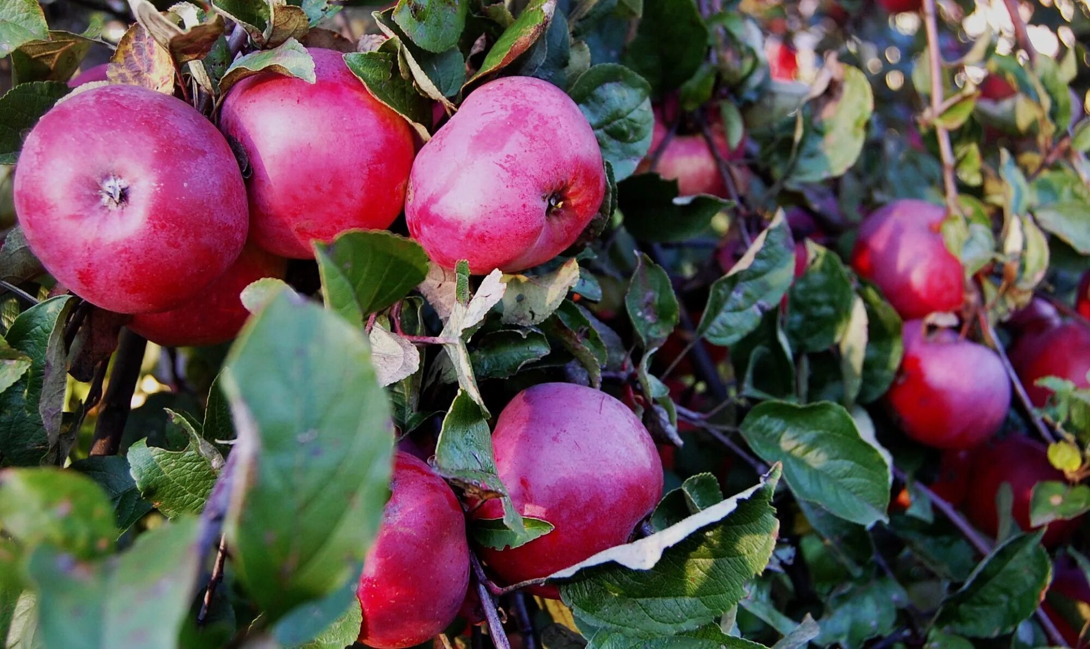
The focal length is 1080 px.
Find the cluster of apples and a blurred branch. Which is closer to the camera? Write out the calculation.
Cluster of apples: at (297, 187), depth ~ 36.8 cm
Blurred branch: at (119, 394), depth ~ 45.4 cm
Compare the depths: 36.8 < 45.4
Closer to the camera: cluster of apples
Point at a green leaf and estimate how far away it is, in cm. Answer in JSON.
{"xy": [304, 451], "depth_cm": 25.3}
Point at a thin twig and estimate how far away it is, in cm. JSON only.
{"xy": [1015, 379], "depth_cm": 58.5}
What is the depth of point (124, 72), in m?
0.38
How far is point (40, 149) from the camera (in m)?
0.34
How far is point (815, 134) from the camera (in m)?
0.61
